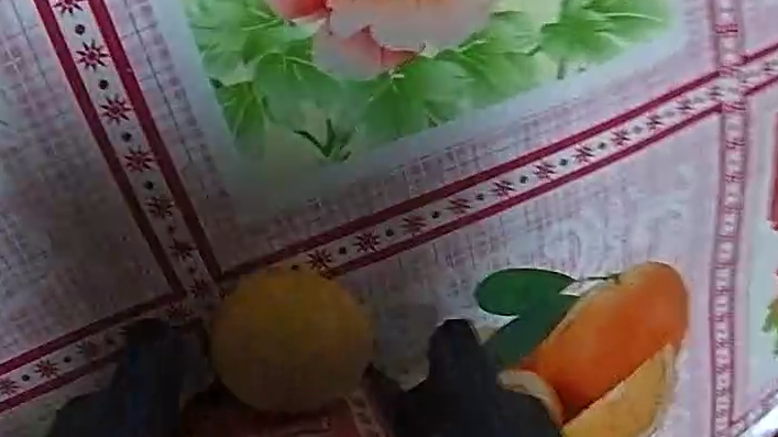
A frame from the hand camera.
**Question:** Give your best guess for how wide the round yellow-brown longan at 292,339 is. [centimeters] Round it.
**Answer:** 3

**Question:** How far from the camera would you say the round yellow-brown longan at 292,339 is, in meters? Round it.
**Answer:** 0.11

